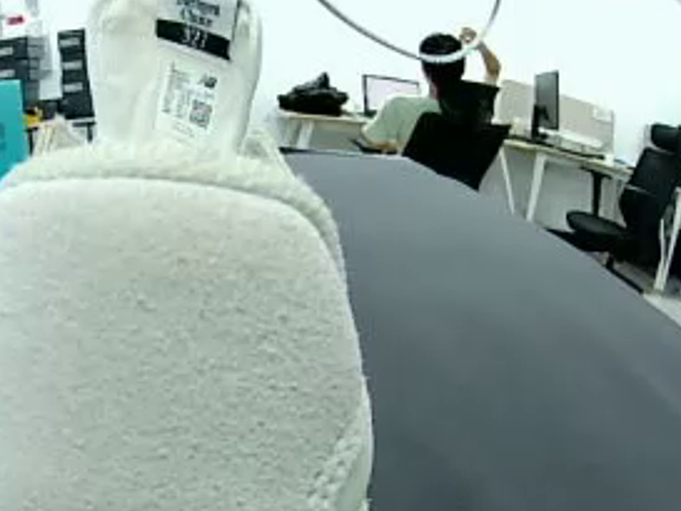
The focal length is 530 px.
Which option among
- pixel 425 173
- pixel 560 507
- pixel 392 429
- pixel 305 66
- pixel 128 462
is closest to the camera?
pixel 128 462

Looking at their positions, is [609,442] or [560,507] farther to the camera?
[609,442]

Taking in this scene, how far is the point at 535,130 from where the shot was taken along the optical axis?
3.202 metres

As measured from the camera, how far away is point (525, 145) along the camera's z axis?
9.816 feet

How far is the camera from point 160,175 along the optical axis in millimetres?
58

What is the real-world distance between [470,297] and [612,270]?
2.977 meters

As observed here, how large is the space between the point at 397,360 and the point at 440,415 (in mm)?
48

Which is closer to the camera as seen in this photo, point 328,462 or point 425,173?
point 328,462

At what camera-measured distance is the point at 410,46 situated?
10.317 feet

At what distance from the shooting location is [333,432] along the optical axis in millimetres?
59

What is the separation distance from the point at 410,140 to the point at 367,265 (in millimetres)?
1883

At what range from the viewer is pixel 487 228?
58.5 cm

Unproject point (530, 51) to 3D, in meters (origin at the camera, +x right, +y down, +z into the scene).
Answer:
(1.404, -1.449, 3.349)

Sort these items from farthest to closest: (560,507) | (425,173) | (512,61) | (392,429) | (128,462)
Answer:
(512,61)
(425,173)
(392,429)
(560,507)
(128,462)

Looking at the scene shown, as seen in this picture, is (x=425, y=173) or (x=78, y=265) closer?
(x=78, y=265)

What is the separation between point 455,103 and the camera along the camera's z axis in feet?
6.725

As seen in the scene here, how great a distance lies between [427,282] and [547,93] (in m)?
3.183

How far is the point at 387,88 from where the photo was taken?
2822 mm

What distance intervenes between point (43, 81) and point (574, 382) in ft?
10.093

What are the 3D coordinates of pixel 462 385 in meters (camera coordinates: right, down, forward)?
(0.063, 0.061, 0.255)

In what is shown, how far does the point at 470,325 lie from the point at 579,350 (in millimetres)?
78

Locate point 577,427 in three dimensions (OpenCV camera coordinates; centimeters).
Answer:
(12.2, 7.4, 23.3)

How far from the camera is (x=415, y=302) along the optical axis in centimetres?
34.7
